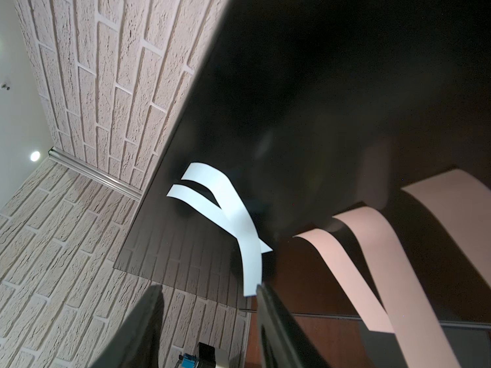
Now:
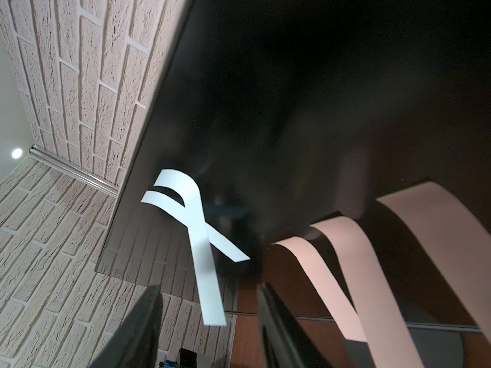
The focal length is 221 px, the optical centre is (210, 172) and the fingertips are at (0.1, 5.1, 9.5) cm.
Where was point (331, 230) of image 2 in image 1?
[354, 220]
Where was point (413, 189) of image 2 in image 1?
[439, 177]
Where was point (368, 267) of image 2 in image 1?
[393, 257]
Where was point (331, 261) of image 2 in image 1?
[354, 252]
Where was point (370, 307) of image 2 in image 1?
[396, 297]
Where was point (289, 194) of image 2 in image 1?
[305, 190]
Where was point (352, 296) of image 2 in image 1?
[377, 287]
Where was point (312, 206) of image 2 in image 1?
[333, 198]
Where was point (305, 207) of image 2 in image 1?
[325, 199]
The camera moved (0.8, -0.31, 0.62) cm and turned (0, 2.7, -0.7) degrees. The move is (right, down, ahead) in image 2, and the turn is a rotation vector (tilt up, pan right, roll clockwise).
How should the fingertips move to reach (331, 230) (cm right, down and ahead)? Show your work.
In image 1: (354, 220)
Lens distortion: small, but non-square pixels can throw off triangulation
Estimated depth ≈ 11.5 cm
Right of the camera ≈ 6.3 cm
Down from the camera ≈ 2.8 cm
From the fingertips = (right, down, depth) - fingertips = (6.3, 2.8, 11.5) - (0.1, 5.1, 9.5) = (6.2, -2.3, 2.0) cm
Between the fingers? no
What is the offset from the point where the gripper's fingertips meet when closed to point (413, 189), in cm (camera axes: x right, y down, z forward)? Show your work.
In image 1: (439, 177)
Lens distortion: small, but non-square pixels can throw off triangulation
Estimated depth ≈ 8.4 cm
Right of the camera = (x - centre x) · depth / focal length = (413 - 210) · 8.4 / 221 = 7.7 cm
Down from the camera = (y - centre y) · depth / focal length = (189 - 172) · 8.4 / 221 = 0.6 cm
From the fingertips = (right, down, depth) - fingertips = (7.7, 0.6, 8.4) - (0.1, 5.1, 9.5) = (7.6, -4.5, -1.1) cm
Between the fingers? no
